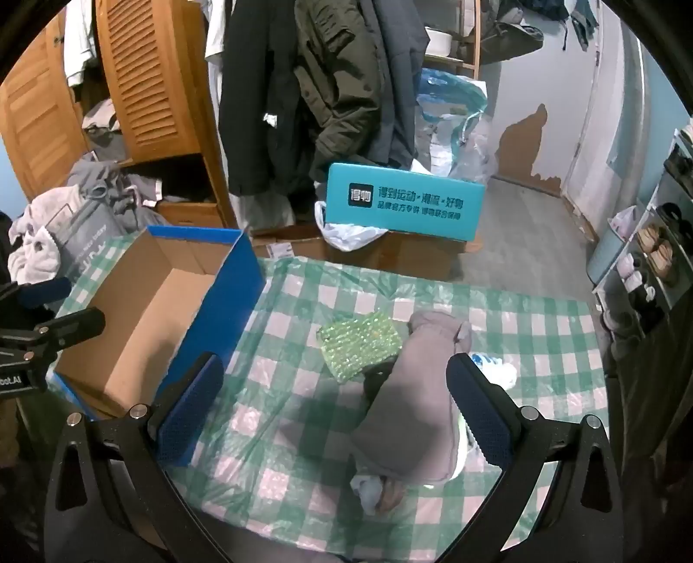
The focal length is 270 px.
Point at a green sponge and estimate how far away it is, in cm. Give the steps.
Location: (360, 346)
Opposite edges: (323, 358), (394, 323)
Apparent size = √((394 - 323)² + (358 - 323)²) = 79 px
Actual size ≈ 11.0 cm
Distance = focal length × actual size / apparent size = 270 × 11.0 / 79 = 37.6 cm
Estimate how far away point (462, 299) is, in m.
0.38
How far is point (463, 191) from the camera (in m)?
0.50
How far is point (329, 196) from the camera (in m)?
0.56
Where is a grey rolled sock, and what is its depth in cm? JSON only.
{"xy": [367, 492], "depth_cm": 18.0}
